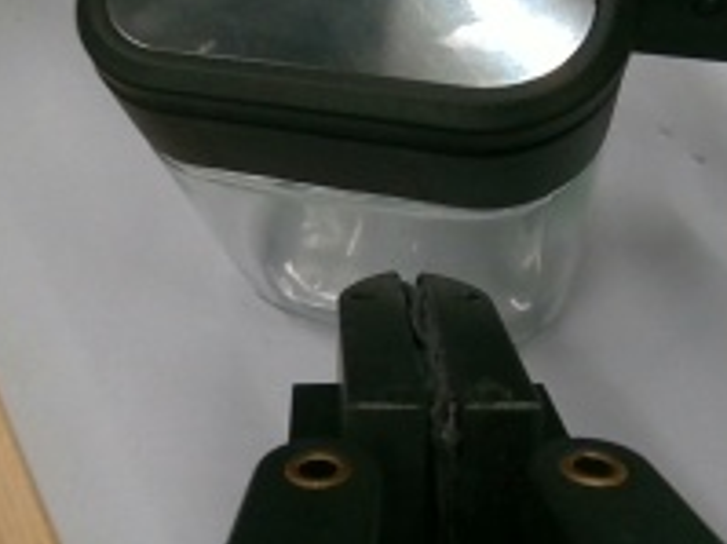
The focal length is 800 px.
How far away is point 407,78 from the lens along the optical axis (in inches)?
3.79

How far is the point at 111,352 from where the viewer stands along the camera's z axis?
0.594ft

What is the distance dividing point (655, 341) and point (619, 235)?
0.98 inches

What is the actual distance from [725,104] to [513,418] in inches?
5.38

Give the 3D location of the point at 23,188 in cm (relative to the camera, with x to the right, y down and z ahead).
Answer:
(-8.8, -2.2, 20.3)

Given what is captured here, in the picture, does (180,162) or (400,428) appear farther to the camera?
(180,162)

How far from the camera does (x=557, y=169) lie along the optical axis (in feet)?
0.328

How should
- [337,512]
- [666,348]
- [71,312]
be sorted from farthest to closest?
[71,312], [666,348], [337,512]

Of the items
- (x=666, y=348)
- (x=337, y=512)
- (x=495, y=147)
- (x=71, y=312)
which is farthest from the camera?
(x=71, y=312)

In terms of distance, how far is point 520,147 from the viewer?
9.5cm

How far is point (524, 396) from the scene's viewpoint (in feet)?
0.256

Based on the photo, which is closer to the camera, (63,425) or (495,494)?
(495,494)

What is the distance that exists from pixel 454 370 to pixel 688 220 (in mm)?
111

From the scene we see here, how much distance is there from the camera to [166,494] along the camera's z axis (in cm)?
16.5

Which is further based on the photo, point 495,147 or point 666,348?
point 666,348

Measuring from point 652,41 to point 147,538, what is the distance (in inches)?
5.18

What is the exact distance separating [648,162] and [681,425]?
59mm

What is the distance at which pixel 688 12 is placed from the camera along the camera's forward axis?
0.347 feet

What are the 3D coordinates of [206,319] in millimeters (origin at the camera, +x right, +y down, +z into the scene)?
(-36, 11, 181)

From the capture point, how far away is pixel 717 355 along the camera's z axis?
0.528 feet

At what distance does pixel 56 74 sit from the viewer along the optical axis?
0.217m

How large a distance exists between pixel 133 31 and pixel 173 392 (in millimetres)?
92

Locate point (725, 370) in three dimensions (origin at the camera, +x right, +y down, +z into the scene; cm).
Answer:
(7.2, 2.0, 15.9)
